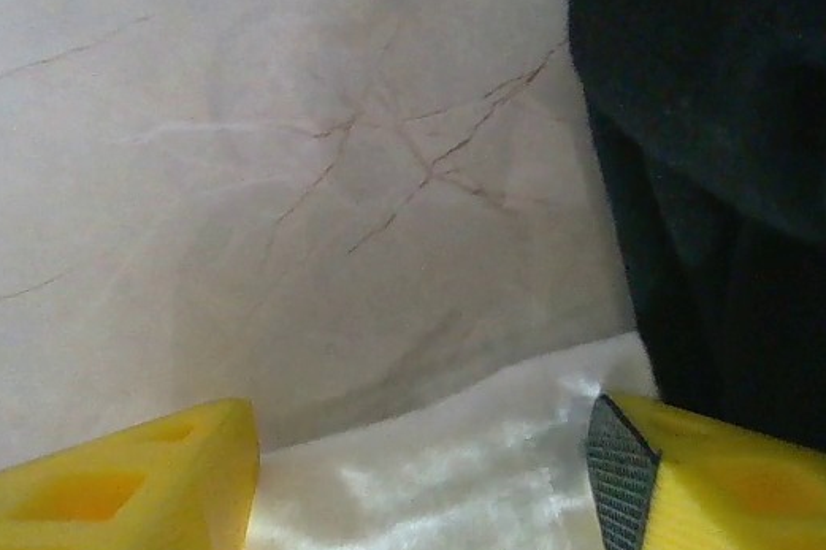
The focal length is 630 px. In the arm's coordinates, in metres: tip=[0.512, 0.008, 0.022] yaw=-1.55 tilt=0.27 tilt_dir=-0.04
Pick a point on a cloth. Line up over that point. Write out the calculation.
Cloth: at (470, 485)
Going straight down, the gripper lands at: (423, 417)
Gap right in the picture ≈ 0.007 m
Gap up in the picture ≈ -0.013 m
Picture right, in the arm's axes = (cos(yaw), sin(yaw)) = (cos(-1.55), sin(-1.55)) = (0.021, -1.000)
Picture up, in the arm's axes = (-sin(yaw), cos(yaw)) = (1.000, 0.021)
Move = gap right * picture right + gap up * picture up = 0.007 * (0.021, -1.000) + (-0.013) * (1.000, 0.021) = (-0.013, -0.007) m
Target = tip + move = (0.512, 0.008) + (-0.013, -0.007) = (0.499, 0.001) m
Length of the move = sqrt((-0.013)^2 + (-0.007)^2) = 0.015 m
Lined up already (within 0.02 m)? 0.015 < 0.02, so yes
